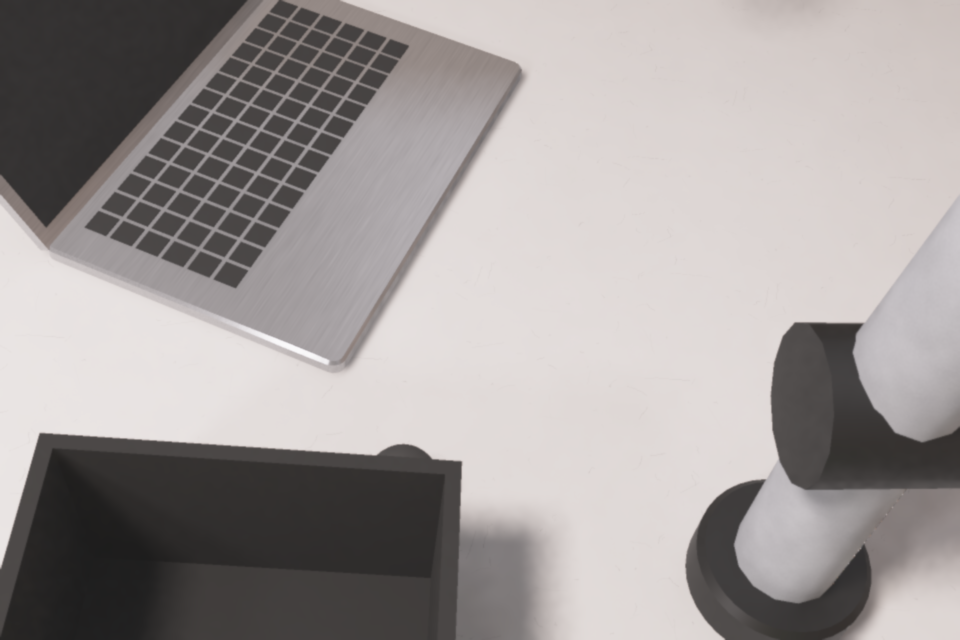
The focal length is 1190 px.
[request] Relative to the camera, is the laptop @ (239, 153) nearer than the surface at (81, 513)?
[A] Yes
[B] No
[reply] B
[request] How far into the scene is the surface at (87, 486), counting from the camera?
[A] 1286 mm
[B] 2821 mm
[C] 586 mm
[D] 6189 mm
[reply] C
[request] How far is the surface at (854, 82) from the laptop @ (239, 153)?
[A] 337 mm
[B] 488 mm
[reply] B
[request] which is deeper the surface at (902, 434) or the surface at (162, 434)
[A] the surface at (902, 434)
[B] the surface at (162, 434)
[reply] B
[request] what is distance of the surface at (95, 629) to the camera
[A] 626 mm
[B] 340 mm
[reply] A
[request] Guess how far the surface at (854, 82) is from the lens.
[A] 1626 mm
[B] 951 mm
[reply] B
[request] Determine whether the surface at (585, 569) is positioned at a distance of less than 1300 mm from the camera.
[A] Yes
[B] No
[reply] A
